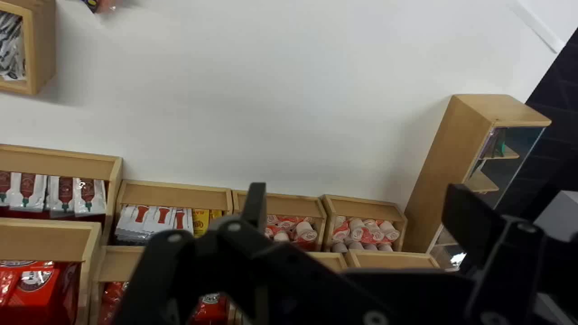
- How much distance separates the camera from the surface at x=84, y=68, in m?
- It's 0.407 meters away.
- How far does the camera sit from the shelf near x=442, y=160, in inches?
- It's roughly 22.5 inches from the lens.
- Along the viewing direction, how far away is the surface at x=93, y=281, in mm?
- I'd say 379 millimeters.
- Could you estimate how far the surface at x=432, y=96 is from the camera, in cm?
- It's 53.4 centimeters away.
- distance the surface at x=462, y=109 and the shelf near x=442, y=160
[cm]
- Roughly 9.4 centimeters.
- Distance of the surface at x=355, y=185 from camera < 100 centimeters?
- yes
